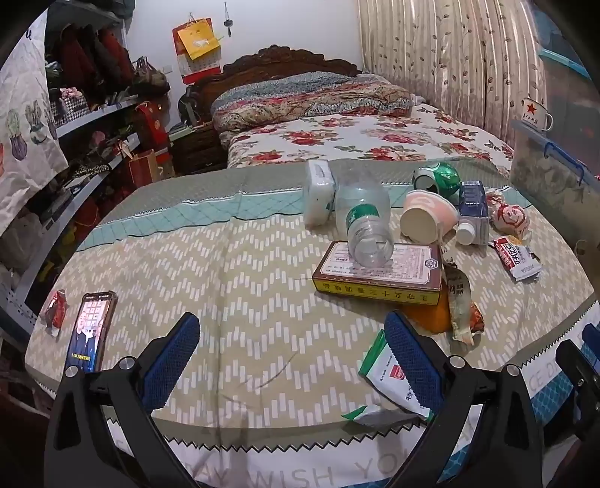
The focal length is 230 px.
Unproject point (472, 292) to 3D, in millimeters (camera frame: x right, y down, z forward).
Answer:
(209, 47, 208)

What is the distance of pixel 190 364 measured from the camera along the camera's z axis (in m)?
0.183

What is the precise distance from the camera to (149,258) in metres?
0.294

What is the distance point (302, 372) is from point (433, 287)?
13.0 centimetres

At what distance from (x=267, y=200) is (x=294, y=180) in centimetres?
9.0

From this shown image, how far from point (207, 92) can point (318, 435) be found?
2342mm

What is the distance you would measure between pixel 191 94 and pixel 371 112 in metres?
1.579

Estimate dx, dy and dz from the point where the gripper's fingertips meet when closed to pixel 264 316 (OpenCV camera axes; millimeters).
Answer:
(-29, 28, 88)

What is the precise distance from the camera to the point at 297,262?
268 mm

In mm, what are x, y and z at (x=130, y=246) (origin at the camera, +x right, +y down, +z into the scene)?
(-277, -9, 320)

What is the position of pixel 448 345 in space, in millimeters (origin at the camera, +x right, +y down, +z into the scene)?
(148, 90, 171)

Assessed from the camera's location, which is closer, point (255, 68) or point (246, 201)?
point (246, 201)

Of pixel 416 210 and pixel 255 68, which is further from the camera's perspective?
pixel 255 68

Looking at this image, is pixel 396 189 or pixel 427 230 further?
pixel 396 189

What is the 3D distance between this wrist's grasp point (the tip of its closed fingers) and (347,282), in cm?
9.0

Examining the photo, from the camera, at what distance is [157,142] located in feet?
4.893

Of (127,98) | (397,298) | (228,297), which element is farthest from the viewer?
(127,98)

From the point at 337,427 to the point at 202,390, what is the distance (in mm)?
118

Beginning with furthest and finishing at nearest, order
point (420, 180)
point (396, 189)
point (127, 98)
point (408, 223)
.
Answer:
point (127, 98) > point (396, 189) > point (420, 180) > point (408, 223)

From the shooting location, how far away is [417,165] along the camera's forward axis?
0.487 metres

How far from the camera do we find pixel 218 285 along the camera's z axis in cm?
25.1

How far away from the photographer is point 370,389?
157 mm

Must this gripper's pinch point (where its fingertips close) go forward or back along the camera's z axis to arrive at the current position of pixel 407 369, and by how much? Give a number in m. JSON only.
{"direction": "back", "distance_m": 0.049}

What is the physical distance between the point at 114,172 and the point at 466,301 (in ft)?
5.667

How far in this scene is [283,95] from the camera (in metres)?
1.493

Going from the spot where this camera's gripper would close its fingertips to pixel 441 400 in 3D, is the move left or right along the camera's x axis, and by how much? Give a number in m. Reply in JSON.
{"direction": "right", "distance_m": 0.047}

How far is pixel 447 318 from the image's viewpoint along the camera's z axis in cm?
17.7
